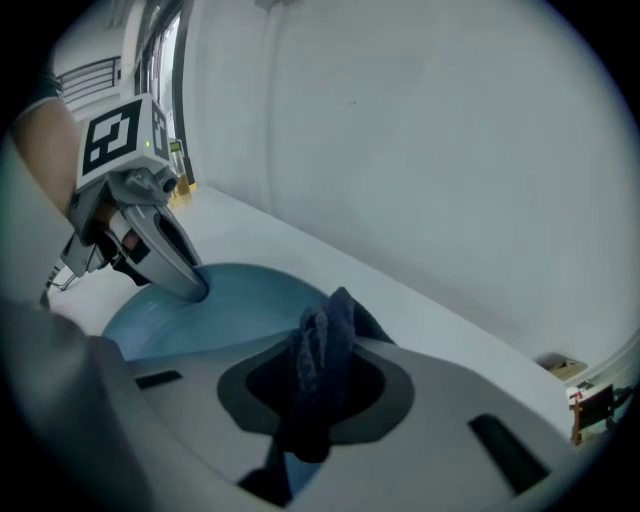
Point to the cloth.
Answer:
(322, 345)

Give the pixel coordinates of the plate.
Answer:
(225, 305)

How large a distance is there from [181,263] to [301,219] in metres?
0.267

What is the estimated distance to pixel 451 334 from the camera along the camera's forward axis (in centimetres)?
15.0

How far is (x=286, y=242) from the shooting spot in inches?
9.82

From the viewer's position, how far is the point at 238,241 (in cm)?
24.0

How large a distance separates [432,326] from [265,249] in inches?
10.42

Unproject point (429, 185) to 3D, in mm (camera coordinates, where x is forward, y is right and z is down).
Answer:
(180, 157, -103)

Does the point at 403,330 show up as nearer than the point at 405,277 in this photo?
Yes

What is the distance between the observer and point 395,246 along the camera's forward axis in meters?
0.263

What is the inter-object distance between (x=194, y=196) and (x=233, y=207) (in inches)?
8.25

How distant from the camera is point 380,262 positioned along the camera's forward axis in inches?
11.80

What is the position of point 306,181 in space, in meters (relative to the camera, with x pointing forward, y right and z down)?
(0.280, -0.030, -0.148)

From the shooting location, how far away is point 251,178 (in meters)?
0.341

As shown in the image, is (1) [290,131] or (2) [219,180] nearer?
(1) [290,131]

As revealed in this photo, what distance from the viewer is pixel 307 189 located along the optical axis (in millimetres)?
289

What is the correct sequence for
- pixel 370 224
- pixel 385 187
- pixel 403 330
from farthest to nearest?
pixel 370 224, pixel 385 187, pixel 403 330

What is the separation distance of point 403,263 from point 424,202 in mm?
122

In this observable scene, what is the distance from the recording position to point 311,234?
0.353 m
